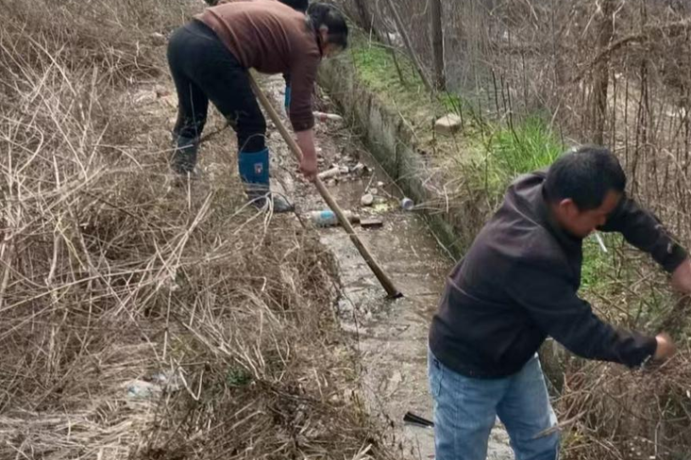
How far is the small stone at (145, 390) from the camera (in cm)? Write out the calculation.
Opposite edges: (125, 390), (162, 389)
True size ~ 15.4 cm
Size in the image = sqrt((162 - 125)**2 + (390 - 389)**2) = 37 px
Focal length ~ 960 px
Distance = focal length * true size / size in the image = 960 * 15.4 / 37 = 399.6 cm
